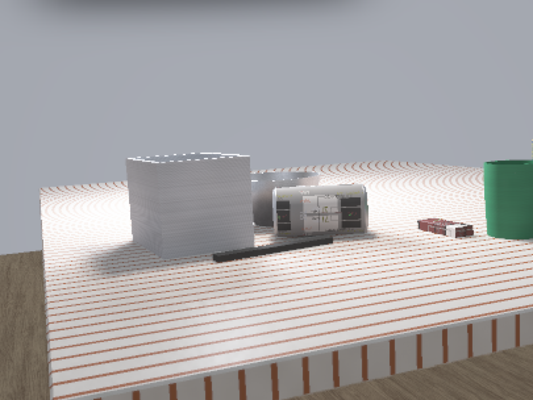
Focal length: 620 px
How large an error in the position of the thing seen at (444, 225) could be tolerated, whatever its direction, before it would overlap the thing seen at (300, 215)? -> Around 0.068 m
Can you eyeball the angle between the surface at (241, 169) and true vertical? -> Around 0°
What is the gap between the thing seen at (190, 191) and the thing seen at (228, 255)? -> Around 0.037 m
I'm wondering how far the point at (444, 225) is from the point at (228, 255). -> Around 0.278 m
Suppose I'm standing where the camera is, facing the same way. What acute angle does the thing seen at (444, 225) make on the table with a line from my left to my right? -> Around 67°
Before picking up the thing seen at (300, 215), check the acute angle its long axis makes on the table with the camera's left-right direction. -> Around 3°
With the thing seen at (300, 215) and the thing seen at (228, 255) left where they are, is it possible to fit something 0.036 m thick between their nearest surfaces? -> Nope
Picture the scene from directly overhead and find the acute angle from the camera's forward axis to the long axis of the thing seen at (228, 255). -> Around 62°
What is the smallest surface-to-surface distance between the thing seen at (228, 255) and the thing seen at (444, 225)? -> Around 0.135 m
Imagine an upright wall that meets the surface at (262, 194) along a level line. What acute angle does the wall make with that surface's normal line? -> Around 67°
